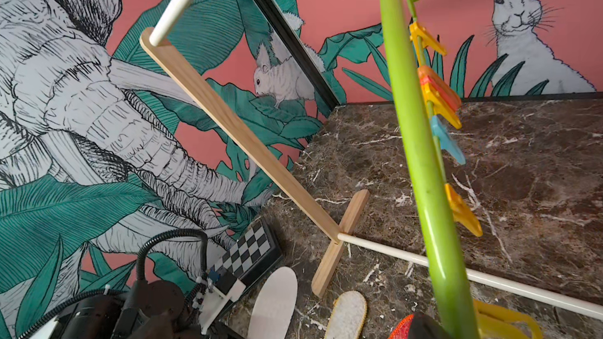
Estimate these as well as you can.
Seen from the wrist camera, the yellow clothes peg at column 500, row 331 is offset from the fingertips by 9.4 cm to the right.
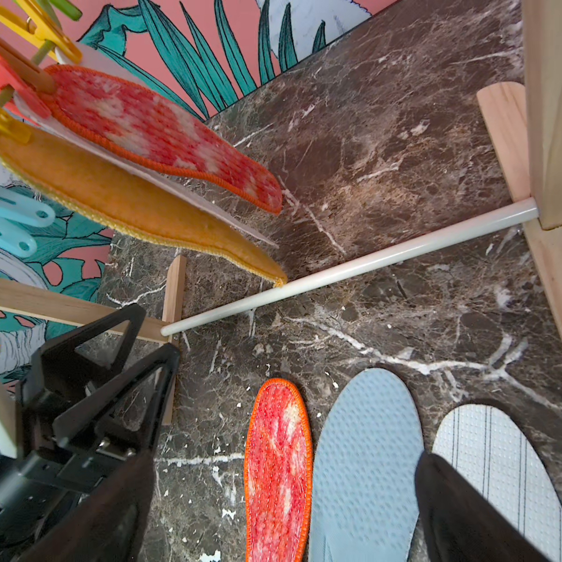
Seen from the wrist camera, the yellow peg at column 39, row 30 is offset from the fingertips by 15.9 cm to the left.
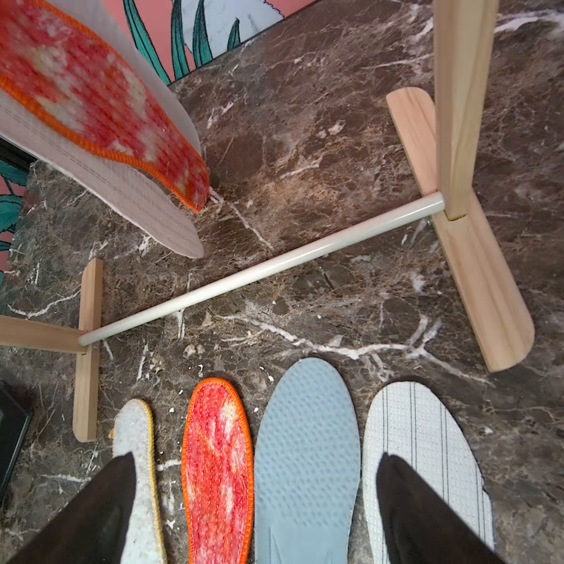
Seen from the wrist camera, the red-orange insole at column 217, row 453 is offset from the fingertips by 3.3 cm to the left.
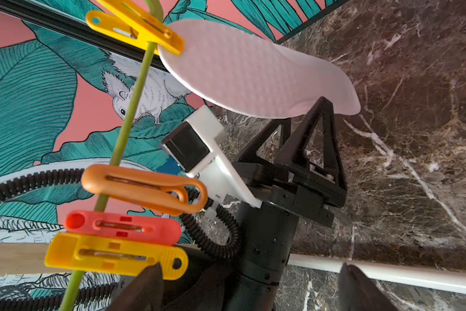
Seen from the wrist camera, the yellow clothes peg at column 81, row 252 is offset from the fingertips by 7.3 cm to the left.
